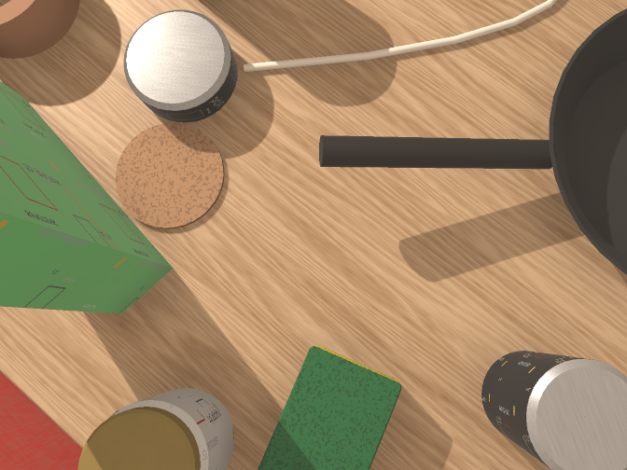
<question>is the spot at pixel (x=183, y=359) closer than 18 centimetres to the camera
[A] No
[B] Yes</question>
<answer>[A] No</answer>
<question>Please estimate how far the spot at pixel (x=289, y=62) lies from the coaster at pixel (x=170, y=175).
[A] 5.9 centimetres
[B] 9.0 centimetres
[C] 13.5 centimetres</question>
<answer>[C] 13.5 centimetres</answer>
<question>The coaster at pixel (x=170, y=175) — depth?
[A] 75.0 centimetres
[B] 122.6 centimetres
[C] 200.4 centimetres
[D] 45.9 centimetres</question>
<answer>[D] 45.9 centimetres</answer>
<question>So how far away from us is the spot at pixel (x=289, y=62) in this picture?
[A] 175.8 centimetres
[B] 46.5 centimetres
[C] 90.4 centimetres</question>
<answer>[B] 46.5 centimetres</answer>
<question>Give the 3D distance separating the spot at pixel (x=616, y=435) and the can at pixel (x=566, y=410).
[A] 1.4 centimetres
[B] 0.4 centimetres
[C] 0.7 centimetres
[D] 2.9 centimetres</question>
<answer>[D] 2.9 centimetres</answer>
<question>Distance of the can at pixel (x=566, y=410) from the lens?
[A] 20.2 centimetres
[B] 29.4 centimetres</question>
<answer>[B] 29.4 centimetres</answer>
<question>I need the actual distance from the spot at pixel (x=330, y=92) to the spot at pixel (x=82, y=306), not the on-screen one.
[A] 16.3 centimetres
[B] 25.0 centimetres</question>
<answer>[B] 25.0 centimetres</answer>
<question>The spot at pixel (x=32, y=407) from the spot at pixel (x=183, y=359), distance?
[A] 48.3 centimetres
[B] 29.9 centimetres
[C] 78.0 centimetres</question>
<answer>[C] 78.0 centimetres</answer>
